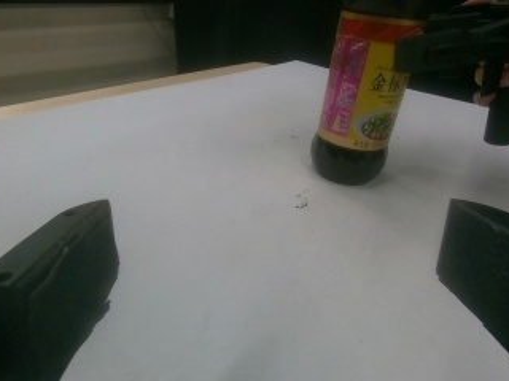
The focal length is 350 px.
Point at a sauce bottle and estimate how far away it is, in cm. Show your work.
Pixel: (361, 88)
Edge pixels: (329, 73), (402, 96)
Apparent size = √((402 - 329)² + (96 - 73)²) = 77 px
Real size ≈ 5.8 cm
Distance = focal length · real size / apparent size = 350 · 5.8 / 77 = 26.4 cm
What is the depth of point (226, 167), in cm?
30.8
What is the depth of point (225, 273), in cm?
20.3
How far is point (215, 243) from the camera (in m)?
0.22
